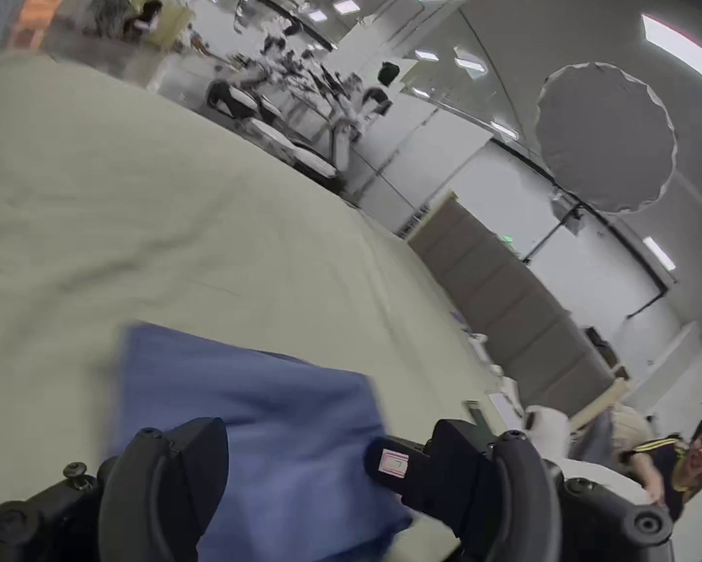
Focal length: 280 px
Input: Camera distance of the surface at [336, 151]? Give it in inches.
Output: 101.9
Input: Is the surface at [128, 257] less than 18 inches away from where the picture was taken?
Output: Yes.
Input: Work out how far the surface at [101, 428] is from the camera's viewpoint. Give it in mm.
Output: 110
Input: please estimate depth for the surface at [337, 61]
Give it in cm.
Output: 469.8
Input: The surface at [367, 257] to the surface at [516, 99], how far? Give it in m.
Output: 8.994
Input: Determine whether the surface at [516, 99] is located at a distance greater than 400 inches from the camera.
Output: No.
